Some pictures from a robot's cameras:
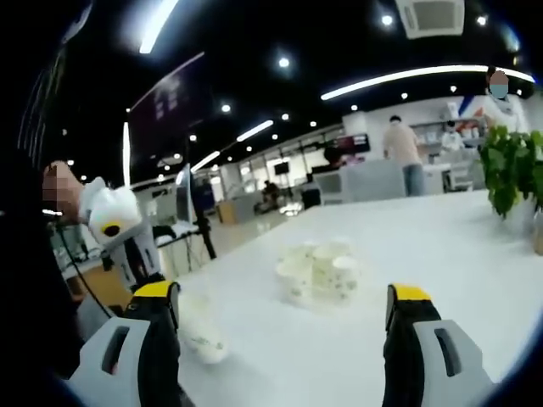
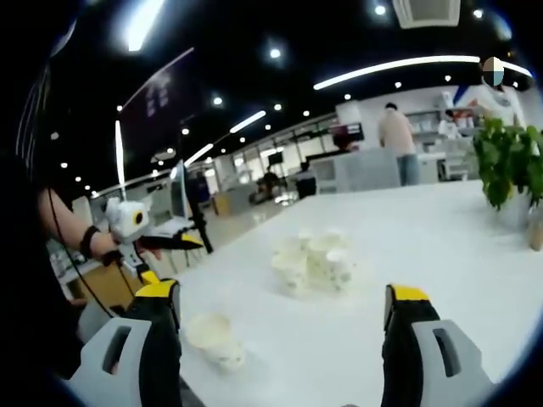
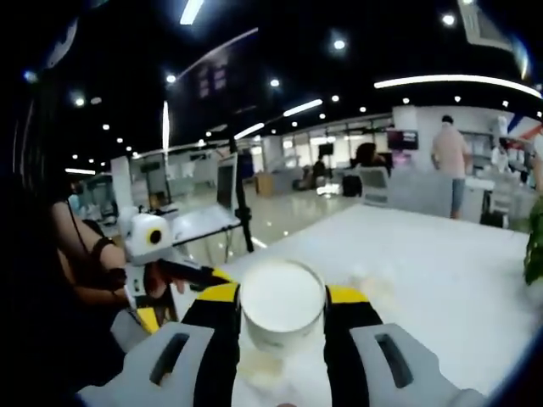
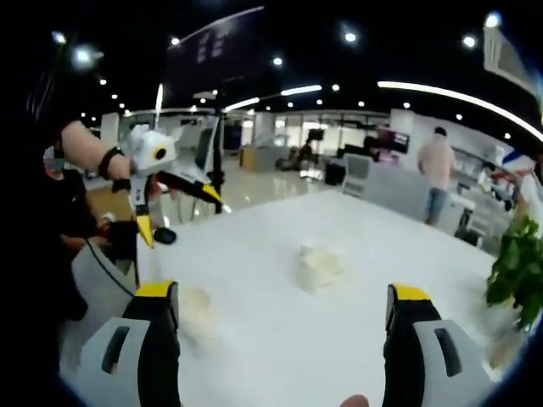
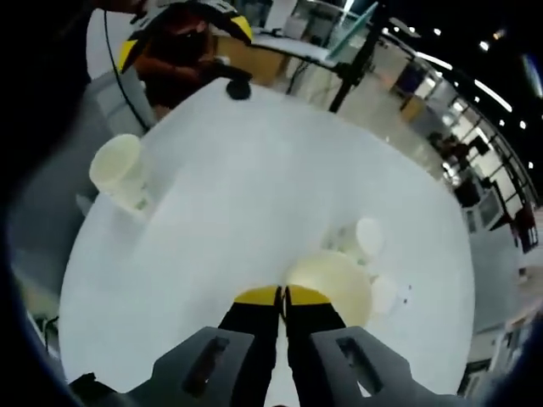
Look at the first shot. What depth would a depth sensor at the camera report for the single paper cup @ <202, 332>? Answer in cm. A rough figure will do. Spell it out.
twenty-seven centimetres
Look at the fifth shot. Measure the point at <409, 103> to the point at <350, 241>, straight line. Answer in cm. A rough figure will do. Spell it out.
five hundred twenty-two centimetres
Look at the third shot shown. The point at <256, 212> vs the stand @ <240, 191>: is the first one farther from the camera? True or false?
true
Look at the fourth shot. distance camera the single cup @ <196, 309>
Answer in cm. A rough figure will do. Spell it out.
twenty-one centimetres
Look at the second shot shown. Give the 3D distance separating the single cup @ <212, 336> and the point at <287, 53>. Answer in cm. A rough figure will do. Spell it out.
three hundred thirty-two centimetres
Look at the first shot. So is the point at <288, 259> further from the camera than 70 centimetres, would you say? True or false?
false
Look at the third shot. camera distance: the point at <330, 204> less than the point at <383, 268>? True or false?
false
